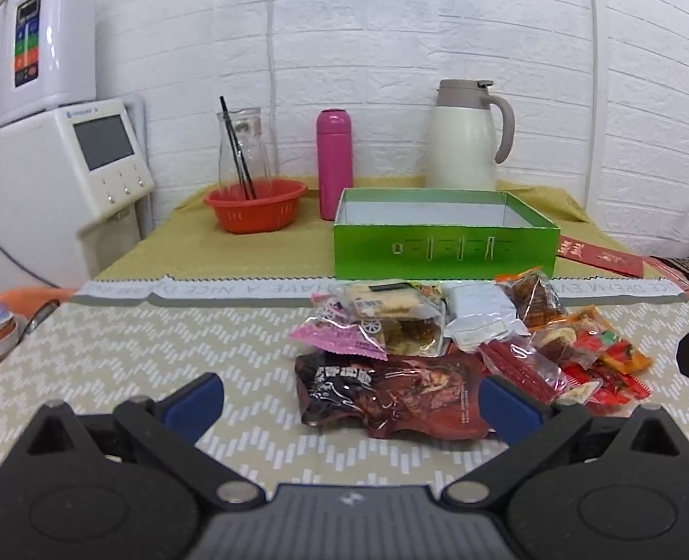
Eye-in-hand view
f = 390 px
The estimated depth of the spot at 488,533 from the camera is 0.047 metres.
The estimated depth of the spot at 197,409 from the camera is 0.114 metres.
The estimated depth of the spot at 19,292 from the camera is 0.598 metres.
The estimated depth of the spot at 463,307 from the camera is 0.345 metres.
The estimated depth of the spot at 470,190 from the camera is 0.620 metres.
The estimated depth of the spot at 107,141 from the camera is 0.609 metres.
